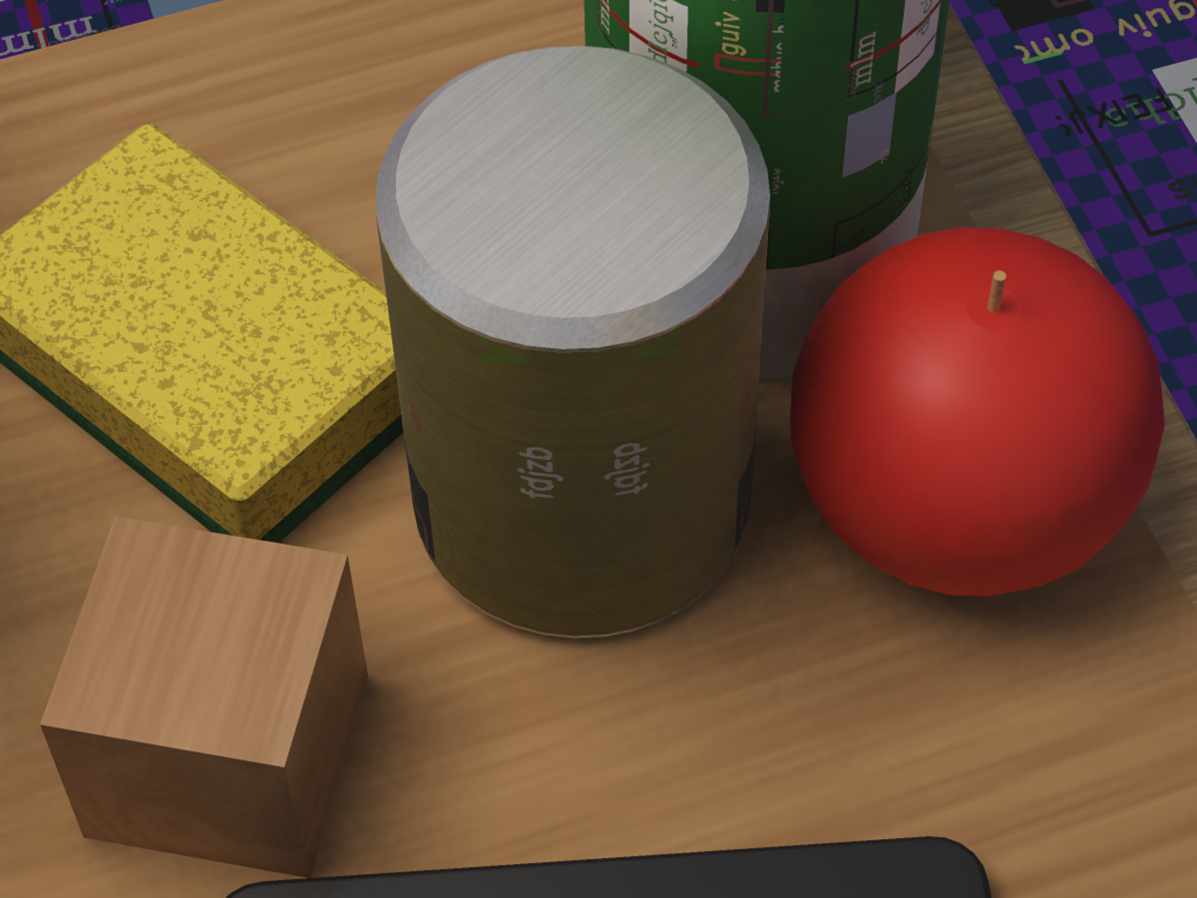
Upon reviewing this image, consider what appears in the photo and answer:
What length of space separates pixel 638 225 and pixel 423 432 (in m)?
0.07

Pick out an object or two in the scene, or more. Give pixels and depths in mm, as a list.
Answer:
- can (577, 333): 477 mm

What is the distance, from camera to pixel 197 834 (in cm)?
52.8

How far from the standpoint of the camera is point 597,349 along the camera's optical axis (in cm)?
47.8

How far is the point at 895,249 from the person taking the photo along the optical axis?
0.55 meters

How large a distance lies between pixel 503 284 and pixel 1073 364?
0.12 metres

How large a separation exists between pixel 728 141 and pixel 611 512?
0.08 metres

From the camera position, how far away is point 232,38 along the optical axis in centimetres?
66.6

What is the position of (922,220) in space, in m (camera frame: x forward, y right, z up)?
(0.630, 0.077, 0.054)

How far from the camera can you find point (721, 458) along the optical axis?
53.0 centimetres

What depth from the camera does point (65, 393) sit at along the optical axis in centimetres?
58.9

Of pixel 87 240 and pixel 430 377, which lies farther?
pixel 87 240

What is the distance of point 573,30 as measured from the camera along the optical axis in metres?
0.67

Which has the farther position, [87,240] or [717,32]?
[87,240]

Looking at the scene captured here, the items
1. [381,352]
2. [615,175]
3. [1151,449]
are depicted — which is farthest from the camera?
[381,352]

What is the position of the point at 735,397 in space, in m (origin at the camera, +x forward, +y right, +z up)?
(0.518, 0.027, 0.010)

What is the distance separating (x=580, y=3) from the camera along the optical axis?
0.67m

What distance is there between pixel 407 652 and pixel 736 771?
2.95 inches
